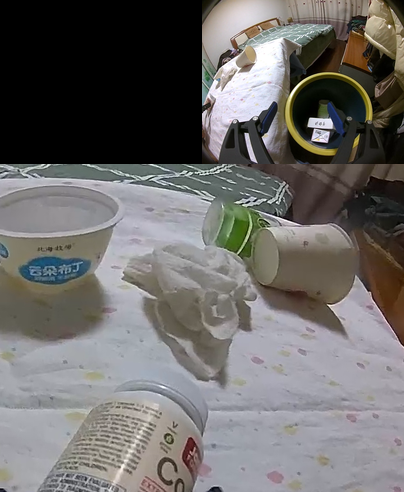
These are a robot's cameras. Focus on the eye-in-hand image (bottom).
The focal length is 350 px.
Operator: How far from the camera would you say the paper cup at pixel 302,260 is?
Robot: 29cm
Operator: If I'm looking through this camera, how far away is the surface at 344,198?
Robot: 266cm
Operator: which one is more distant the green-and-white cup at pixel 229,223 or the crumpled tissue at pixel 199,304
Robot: the green-and-white cup
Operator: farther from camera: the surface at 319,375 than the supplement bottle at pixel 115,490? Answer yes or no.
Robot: yes
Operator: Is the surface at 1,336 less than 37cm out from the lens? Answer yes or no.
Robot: yes
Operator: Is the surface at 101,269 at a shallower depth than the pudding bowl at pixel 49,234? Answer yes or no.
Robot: no
